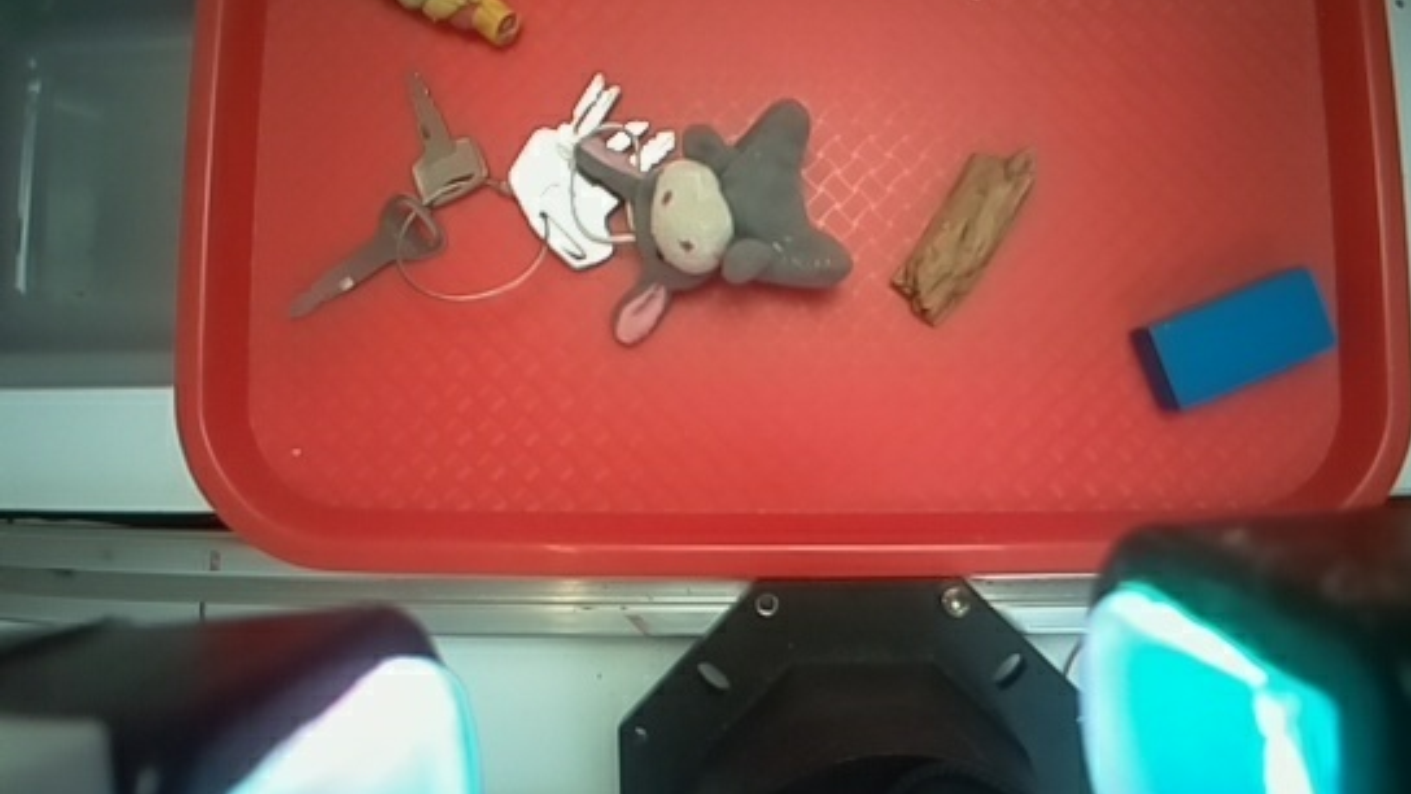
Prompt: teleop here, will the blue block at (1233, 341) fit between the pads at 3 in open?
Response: Yes

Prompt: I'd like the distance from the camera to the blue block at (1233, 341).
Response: Roughly 11.1 in

